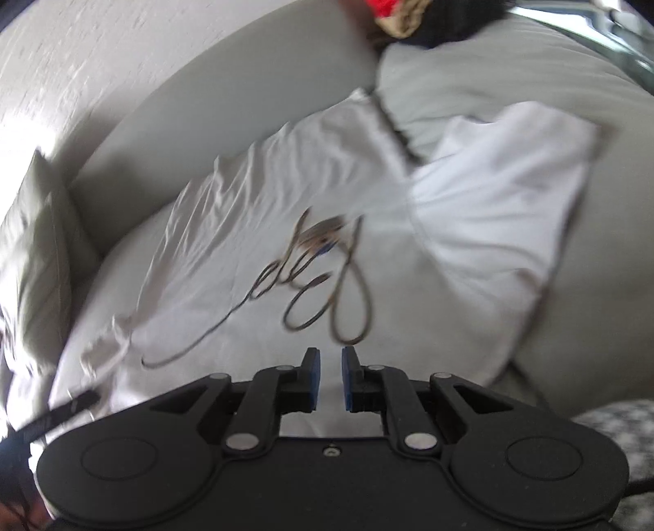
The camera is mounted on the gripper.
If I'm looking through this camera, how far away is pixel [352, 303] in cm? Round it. 22
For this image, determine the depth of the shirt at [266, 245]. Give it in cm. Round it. 33
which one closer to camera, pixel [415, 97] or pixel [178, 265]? pixel [415, 97]
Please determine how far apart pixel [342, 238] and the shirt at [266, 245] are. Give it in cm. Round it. 10
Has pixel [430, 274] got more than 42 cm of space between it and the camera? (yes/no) No
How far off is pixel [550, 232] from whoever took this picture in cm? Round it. 15
